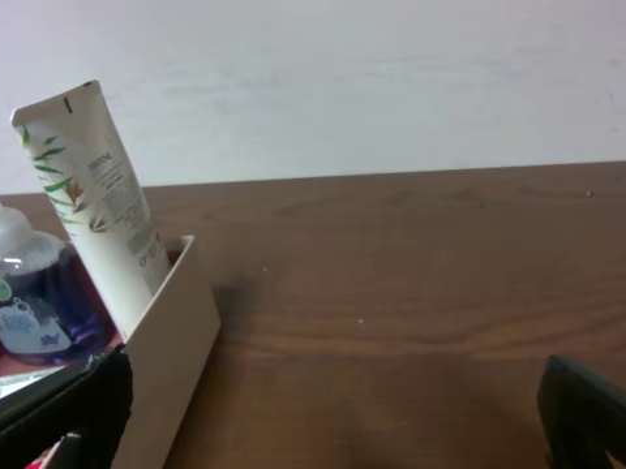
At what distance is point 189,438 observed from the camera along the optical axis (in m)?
0.282

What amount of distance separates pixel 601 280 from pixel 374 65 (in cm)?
35.1

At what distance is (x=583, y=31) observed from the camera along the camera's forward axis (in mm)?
472

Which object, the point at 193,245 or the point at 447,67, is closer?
the point at 193,245

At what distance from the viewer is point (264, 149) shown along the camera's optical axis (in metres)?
0.611

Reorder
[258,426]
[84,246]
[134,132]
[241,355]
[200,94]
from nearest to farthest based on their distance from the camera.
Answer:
[84,246], [258,426], [241,355], [200,94], [134,132]

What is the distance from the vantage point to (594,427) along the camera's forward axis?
7.4 centimetres

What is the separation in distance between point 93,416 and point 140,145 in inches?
24.35

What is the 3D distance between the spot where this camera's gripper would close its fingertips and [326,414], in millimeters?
207

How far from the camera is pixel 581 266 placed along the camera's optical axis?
1.242ft

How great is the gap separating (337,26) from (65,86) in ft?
1.288

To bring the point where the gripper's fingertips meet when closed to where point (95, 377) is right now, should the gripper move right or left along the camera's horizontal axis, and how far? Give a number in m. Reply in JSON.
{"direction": "left", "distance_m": 0.046}

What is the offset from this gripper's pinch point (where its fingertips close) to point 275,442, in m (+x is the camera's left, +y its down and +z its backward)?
(0.027, 0.098, -0.175)

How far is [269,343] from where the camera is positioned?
346mm

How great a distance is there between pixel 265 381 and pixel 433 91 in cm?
41.0

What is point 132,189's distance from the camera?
0.914ft

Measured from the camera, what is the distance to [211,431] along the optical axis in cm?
28.3

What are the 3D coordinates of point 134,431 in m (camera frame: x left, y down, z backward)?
(0.093, 0.104, -0.225)

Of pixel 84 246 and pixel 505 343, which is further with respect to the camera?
pixel 505 343

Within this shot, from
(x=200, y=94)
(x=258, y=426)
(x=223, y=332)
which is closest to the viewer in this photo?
(x=258, y=426)

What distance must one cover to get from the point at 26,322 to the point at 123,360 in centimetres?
28.8

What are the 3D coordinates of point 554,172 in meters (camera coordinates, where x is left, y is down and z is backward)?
(-0.321, -0.082, -0.545)

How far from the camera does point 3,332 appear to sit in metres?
0.330

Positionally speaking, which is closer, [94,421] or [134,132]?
[94,421]

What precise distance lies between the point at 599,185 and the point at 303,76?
0.395 m

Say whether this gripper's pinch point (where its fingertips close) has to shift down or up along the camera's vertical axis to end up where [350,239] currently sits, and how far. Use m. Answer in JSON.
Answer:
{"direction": "up", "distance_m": 0.029}

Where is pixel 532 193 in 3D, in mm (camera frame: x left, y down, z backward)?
(-269, -50, -504)
